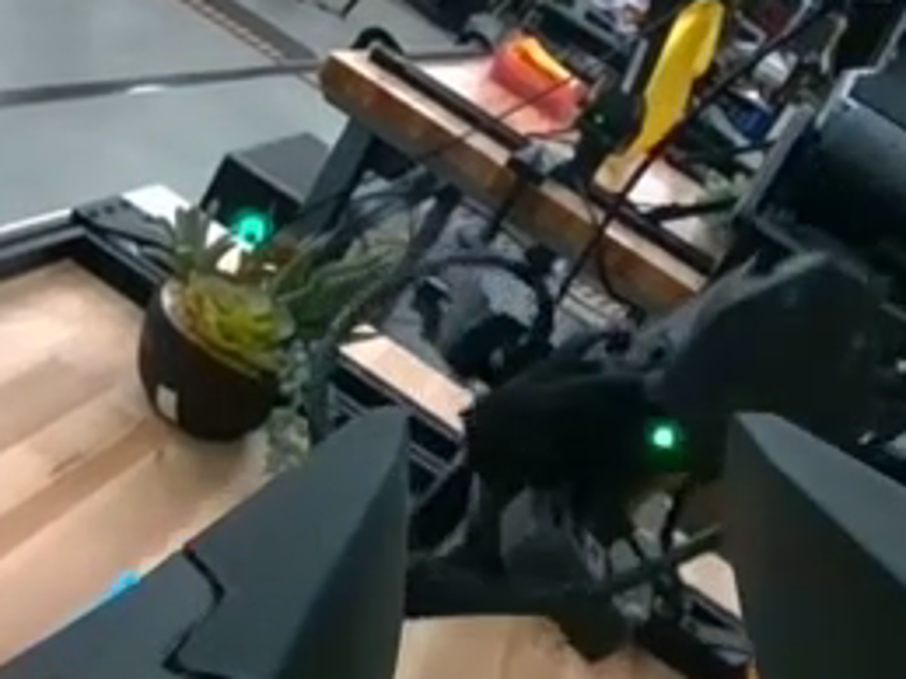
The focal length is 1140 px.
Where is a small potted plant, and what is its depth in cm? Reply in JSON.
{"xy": [246, 302], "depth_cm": 61.5}
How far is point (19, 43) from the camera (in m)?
3.54
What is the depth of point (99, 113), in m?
3.38
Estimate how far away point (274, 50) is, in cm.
497.6
